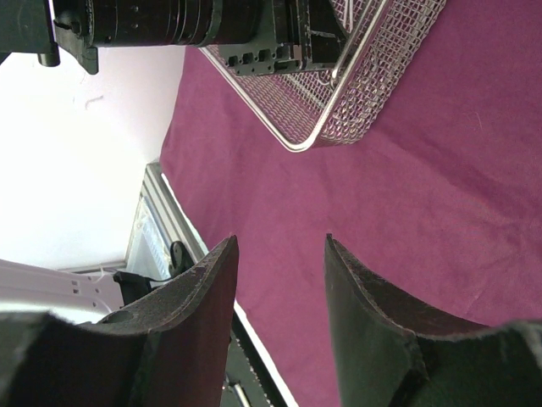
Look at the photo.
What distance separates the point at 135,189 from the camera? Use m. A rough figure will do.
Roughly 0.78 m.
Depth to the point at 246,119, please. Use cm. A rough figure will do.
About 45 cm from the camera.
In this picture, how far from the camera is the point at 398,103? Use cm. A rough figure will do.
Roughly 29 cm.
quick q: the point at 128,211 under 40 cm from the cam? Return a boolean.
False
